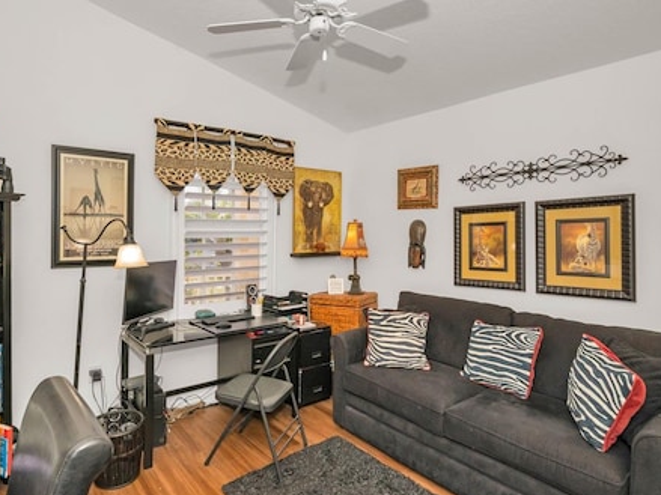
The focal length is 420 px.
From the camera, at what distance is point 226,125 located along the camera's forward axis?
3739 millimetres

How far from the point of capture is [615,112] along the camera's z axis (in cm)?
295

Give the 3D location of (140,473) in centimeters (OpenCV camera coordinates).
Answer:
(-121, 144, 251)

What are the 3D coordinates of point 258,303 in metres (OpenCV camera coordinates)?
(-0.67, 0.51, 3.76)

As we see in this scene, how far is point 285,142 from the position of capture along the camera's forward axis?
4115 millimetres

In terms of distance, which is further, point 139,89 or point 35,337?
point 139,89

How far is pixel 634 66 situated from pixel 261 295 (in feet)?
10.4

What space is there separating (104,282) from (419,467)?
2.57 m

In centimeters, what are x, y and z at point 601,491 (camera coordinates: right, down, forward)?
(117, 107, 190)

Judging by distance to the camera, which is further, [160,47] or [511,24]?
[160,47]

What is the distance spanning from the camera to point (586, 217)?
3054 millimetres

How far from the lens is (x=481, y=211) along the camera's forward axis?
362 cm

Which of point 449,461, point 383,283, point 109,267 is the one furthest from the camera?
point 383,283

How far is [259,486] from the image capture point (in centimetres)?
242

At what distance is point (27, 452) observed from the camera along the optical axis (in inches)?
34.4

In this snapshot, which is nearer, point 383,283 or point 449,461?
point 449,461

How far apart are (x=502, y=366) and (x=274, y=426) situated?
1731 millimetres

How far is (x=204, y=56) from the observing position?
354cm

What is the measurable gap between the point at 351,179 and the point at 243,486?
10.6 ft

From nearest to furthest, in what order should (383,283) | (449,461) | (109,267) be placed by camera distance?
1. (449,461)
2. (109,267)
3. (383,283)

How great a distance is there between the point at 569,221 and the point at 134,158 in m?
3.23

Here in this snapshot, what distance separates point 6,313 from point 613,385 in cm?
327

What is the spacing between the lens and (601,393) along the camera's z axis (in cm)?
216
